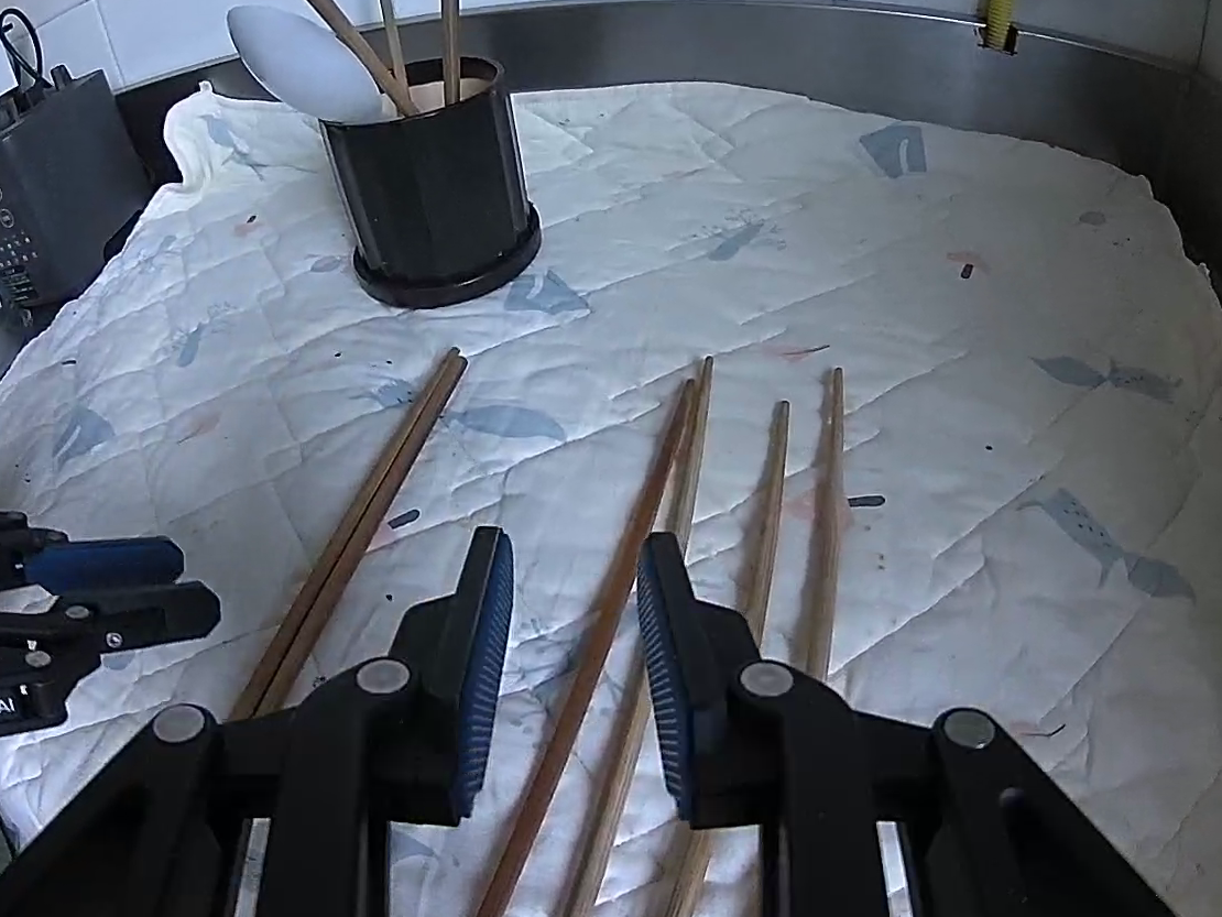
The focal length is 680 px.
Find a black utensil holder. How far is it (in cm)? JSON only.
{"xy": [446, 222], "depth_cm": 34.4}
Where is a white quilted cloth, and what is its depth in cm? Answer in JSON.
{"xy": [1058, 560], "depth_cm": 20.3}
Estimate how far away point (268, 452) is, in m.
0.299
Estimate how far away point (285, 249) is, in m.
0.443
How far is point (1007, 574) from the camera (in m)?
0.205
